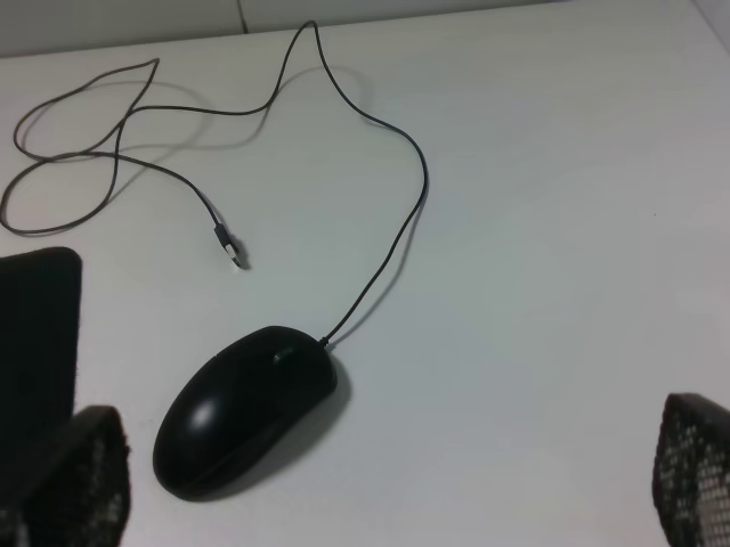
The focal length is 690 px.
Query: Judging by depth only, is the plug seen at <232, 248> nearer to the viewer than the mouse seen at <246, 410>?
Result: nope
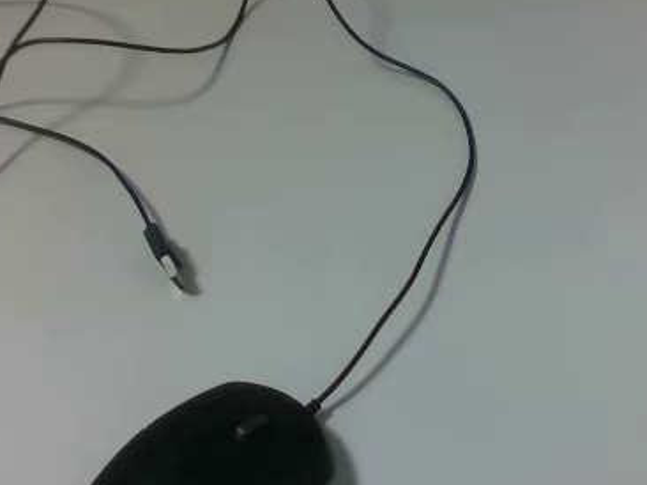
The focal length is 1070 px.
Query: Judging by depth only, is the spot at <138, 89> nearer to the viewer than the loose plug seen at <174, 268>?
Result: nope
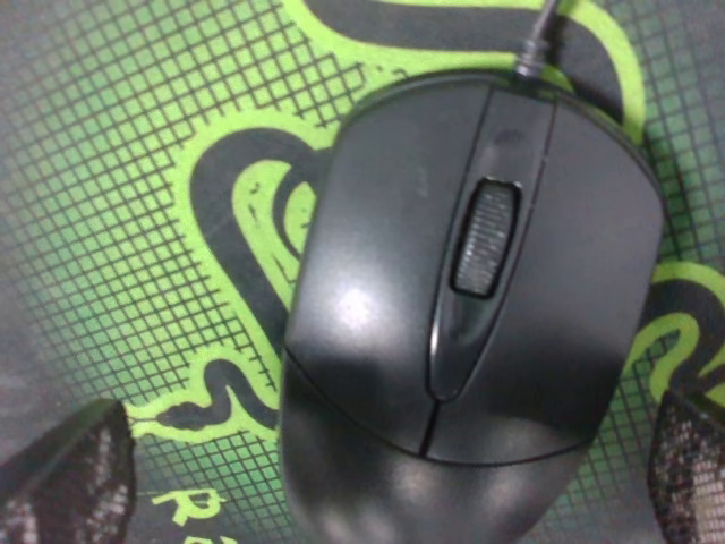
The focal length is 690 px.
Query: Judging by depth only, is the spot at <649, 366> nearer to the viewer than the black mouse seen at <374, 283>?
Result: nope
